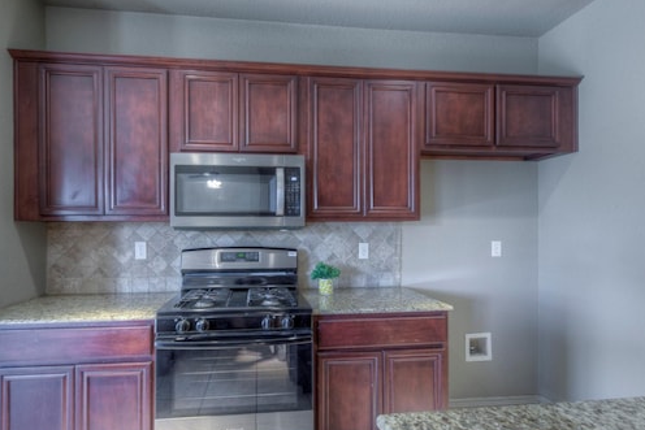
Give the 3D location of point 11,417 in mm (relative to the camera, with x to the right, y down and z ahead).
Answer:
(-1569, 1021, 1670)

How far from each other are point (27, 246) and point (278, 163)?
1.66 metres

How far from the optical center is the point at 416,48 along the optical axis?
9.47 feet

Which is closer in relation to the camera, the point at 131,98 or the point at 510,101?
the point at 131,98

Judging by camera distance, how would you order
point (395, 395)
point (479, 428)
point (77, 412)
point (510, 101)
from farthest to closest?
point (510, 101) > point (395, 395) > point (77, 412) > point (479, 428)

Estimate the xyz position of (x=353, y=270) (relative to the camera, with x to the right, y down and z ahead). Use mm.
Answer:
(215, 414, 2703)

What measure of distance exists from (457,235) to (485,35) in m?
1.58

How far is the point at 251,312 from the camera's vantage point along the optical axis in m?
1.88

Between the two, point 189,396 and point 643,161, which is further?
point 643,161

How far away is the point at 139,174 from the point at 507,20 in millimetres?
2781

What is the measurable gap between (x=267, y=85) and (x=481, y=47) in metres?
1.80

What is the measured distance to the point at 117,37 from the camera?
244 centimetres

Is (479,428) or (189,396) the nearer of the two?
(479,428)

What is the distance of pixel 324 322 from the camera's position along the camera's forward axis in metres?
2.04

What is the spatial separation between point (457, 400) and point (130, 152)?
9.56 feet

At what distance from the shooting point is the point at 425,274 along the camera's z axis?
283 cm

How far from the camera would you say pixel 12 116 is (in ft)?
6.50

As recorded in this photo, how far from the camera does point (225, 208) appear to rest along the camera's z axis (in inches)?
86.7

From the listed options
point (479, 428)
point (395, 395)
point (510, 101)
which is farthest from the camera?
point (510, 101)

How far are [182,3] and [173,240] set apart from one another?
5.26 feet

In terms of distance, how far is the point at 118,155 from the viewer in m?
2.12

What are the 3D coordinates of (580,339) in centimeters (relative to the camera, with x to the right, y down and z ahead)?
(175, 86, 264)

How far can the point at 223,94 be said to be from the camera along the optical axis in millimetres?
2238
